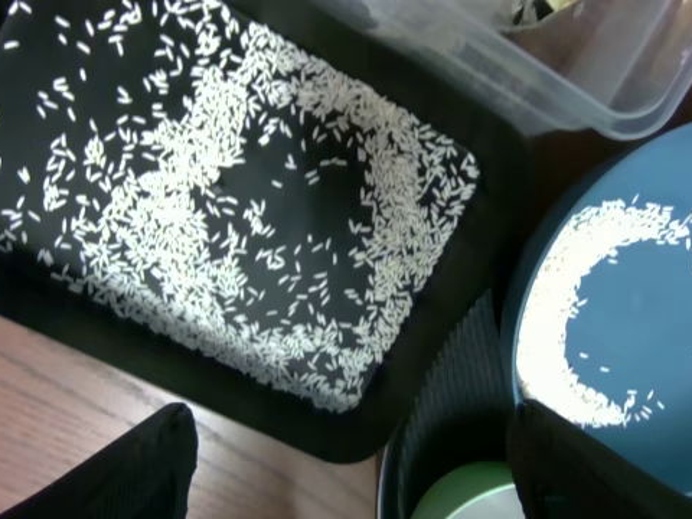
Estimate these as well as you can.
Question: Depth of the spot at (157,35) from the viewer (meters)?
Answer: 0.236

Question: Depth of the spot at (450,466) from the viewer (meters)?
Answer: 0.279

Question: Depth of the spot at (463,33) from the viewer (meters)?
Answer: 0.164

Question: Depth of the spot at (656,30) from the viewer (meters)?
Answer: 0.194

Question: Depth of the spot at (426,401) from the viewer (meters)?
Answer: 0.272

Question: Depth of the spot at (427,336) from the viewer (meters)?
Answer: 0.260

